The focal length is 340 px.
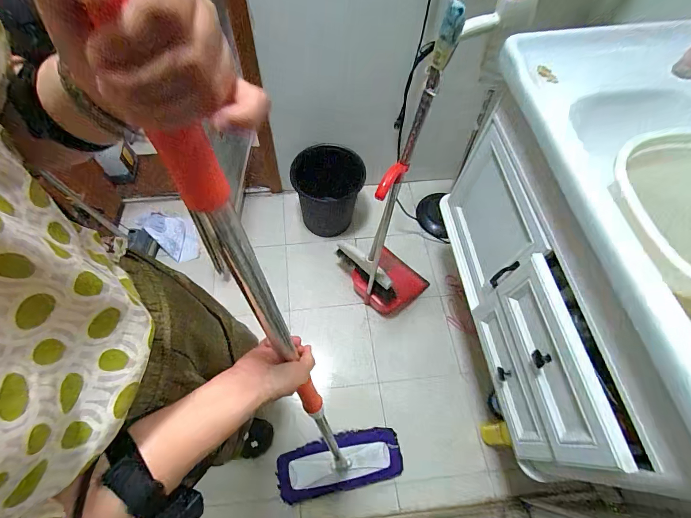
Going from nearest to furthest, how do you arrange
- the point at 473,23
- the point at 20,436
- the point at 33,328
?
1. the point at 20,436
2. the point at 33,328
3. the point at 473,23

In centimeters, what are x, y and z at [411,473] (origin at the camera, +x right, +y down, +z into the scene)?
(20.6, 68.3, 109.2)

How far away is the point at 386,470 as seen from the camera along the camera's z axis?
1.060m

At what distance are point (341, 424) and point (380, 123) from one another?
1.264 meters

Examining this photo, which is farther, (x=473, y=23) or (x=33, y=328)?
(x=473, y=23)

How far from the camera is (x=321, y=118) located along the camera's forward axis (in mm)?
1558

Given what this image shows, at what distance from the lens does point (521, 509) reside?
104.5 cm

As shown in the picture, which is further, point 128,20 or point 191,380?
point 191,380

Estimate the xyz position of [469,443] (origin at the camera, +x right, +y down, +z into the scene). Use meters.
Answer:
(0.414, 0.620, 1.164)

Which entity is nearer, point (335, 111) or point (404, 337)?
point (404, 337)

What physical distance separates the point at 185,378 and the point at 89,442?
15.0cm

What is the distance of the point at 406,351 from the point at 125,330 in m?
1.187

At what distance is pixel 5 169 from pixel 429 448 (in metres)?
1.257

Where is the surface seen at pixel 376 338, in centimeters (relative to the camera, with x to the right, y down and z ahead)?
(11.7, 31.4, 134.7)

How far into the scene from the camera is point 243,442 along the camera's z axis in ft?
3.563

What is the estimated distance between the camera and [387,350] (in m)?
1.323

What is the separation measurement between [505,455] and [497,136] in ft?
3.251

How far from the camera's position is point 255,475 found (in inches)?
41.10

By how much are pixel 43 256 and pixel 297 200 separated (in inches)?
51.62

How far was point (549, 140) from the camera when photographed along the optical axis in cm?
79.4

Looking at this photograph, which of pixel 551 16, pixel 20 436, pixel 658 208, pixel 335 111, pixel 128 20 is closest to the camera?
pixel 128 20

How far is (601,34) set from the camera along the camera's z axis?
2.379ft

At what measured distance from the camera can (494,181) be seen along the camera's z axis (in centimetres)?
95.4
